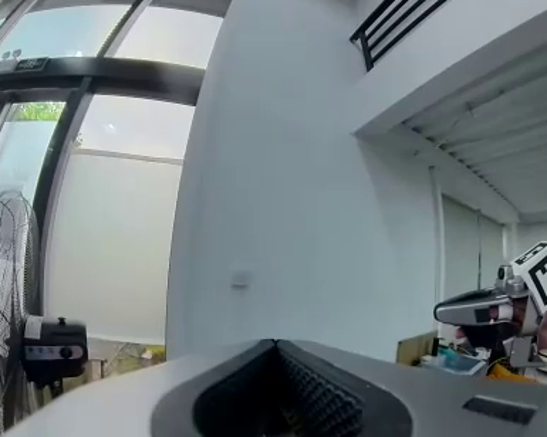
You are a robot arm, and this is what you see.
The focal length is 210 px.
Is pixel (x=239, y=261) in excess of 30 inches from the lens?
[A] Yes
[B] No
[A]
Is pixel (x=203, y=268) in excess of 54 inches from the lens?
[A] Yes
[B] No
[B]
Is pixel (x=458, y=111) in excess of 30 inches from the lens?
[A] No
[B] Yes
[B]
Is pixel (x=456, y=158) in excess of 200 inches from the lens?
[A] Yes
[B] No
[B]
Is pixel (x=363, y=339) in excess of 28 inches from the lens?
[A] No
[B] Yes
[B]
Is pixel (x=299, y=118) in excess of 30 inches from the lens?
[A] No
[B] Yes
[B]
